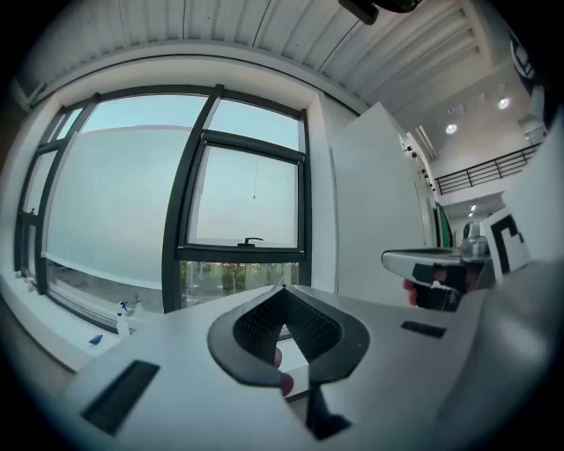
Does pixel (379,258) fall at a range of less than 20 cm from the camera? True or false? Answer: False.
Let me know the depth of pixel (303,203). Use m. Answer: Around 1.014 m.
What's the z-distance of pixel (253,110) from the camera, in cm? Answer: Around 109.1 cm.
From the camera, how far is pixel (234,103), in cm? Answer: Around 102.4 cm.
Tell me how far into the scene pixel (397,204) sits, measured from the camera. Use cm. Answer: Around 42.4 cm.
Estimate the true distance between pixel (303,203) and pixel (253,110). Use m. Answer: Around 1.092 m.
